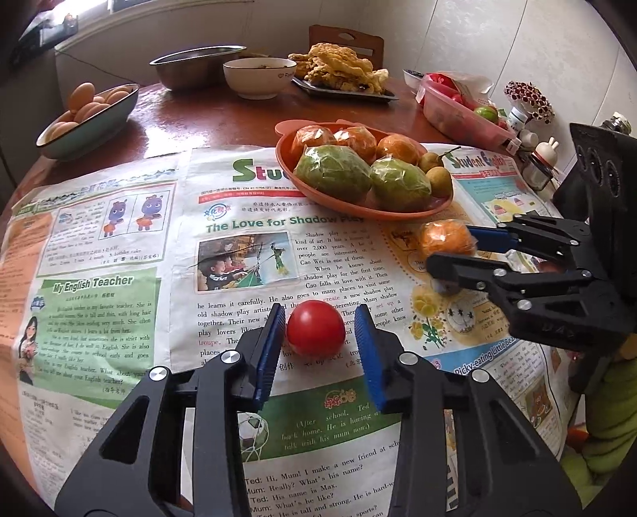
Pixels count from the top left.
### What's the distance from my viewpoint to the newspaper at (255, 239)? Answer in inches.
6.1 in

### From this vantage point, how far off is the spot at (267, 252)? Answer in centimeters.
15.0 cm

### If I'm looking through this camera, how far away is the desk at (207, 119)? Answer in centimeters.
25.6 cm

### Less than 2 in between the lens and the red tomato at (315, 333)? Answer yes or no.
No

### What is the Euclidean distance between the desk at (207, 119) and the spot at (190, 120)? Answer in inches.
0.9 in

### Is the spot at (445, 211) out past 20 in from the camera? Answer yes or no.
No

